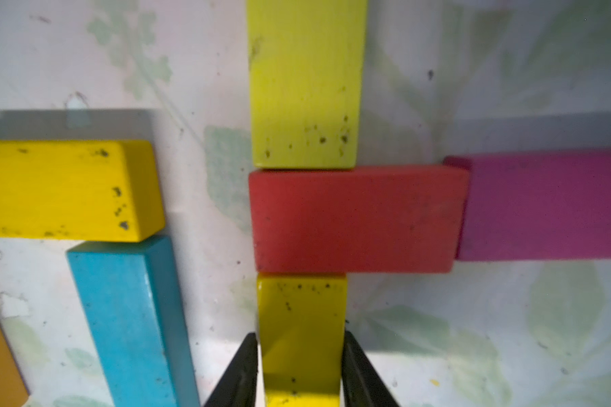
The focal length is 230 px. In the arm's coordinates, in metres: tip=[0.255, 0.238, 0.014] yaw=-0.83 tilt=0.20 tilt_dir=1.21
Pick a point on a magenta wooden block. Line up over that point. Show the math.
Magenta wooden block: at (538, 206)
Going straight down, the gripper lands at: (291, 338)
Gap right in the picture ~ 0.068 m
Gap up in the picture ~ 0.060 m
Picture right, in the arm's axes = (cos(yaw), sin(yaw)) = (cos(-0.83), sin(-0.83)) = (0.675, -0.738)
Picture up, in the arm's axes = (-sin(yaw), cos(yaw)) = (0.738, 0.675)
Move = gap right * picture right + gap up * picture up = 0.068 * (0.675, -0.738) + 0.060 * (0.738, 0.675) = (0.090, -0.010) m
Target = tip + move = (0.255, 0.238) + (0.090, -0.010) = (0.345, 0.228) m
Length of the move = sqrt(0.090**2 + (-0.010)**2) = 0.091 m
Already lined up (within 0.02 m)? 0.091 >= 0.02, so no
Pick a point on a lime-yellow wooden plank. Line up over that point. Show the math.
Lime-yellow wooden plank: at (304, 81)
Going straight down, the gripper lands at: (291, 338)
Gap right in the picture ~ 0.004 m
Gap up in the picture ~ 0.089 m
Picture right, in the arm's axes = (cos(yaw), sin(yaw)) = (cos(-0.83), sin(-0.83)) = (0.675, -0.738)
Picture up, in the arm's axes = (-sin(yaw), cos(yaw)) = (0.738, 0.675)
Move = gap right * picture right + gap up * picture up = 0.004 * (0.675, -0.738) + 0.089 * (0.738, 0.675) = (0.068, 0.057) m
Target = tip + move = (0.255, 0.238) + (0.068, 0.057) = (0.323, 0.295) m
Length of the move = sqrt(0.068**2 + 0.057**2) = 0.089 m
Already lined up (within 0.02 m)? 0.089 >= 0.02, so no
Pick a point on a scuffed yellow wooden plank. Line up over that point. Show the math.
Scuffed yellow wooden plank: at (300, 310)
Going straight down, the gripper lands at: (291, 338)
Gap right in the picture ~ 0.005 m
Gap up in the picture ~ 0.024 m
Picture right, in the arm's axes = (cos(yaw), sin(yaw)) = (cos(-0.83), sin(-0.83)) = (0.675, -0.738)
Picture up, in the arm's axes = (-sin(yaw), cos(yaw)) = (0.738, 0.675)
Move = gap right * picture right + gap up * picture up = 0.005 * (0.675, -0.738) + 0.024 * (0.738, 0.675) = (0.021, 0.013) m
Target = tip + move = (0.255, 0.238) + (0.021, 0.013) = (0.276, 0.251) m
Length of the move = sqrt(0.021**2 + 0.013**2) = 0.025 m
Already lined up (within 0.02 m)? 0.025 >= 0.02, so no
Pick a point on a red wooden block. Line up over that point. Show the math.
Red wooden block: at (355, 220)
Going straight down, the gripper lands at: (291, 338)
Gap right in the picture ~ 0.020 m
Gap up in the picture ~ 0.054 m
Picture right, in the arm's axes = (cos(yaw), sin(yaw)) = (cos(-0.83), sin(-0.83)) = (0.675, -0.738)
Picture up, in the arm's axes = (-sin(yaw), cos(yaw)) = (0.738, 0.675)
Move = gap right * picture right + gap up * picture up = 0.020 * (0.675, -0.738) + 0.054 * (0.738, 0.675) = (0.053, 0.022) m
Target = tip + move = (0.255, 0.238) + (0.053, 0.022) = (0.308, 0.260) m
Length of the move = sqrt(0.053**2 + 0.022**2) = 0.057 m
Already lined up (within 0.02 m)? 0.057 >= 0.02, so no
